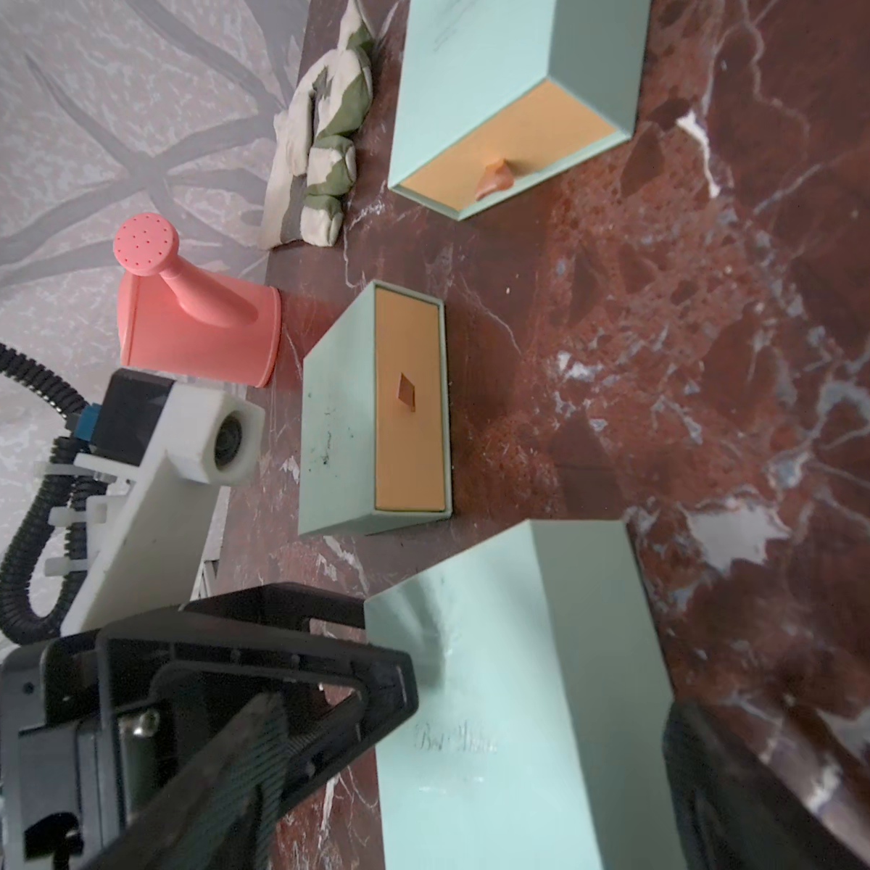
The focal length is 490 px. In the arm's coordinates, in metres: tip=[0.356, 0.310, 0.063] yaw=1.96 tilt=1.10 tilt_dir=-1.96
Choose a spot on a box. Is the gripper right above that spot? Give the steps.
Box: pixel (521, 74)
Spot straight below the gripper: (542, 701)
Offset right in the image ≈ 0.002 m
Offset up in the image ≈ 0.148 m
Image right, in the arm's axes = (cos(yaw), sin(yaw)) = (cos(1.96), sin(1.96)) = (-0.379, 0.925)
Image up, in the arm's axes = (-sin(yaw), cos(yaw)) = (-0.925, -0.379)
Move = offset right × image right + offset up × image up = 0.002 × (-0.379, 0.925) + 0.148 × (-0.925, -0.379) = (-0.138, -0.054) m
New position = tip + move = (0.356, 0.310) + (-0.138, -0.054) = (0.218, 0.256) m
Length of the move = √((-0.138)² + (-0.054)²) = 0.148 m
Lined up (within 0.02 m)? 0.148 ≥ 0.02, so no
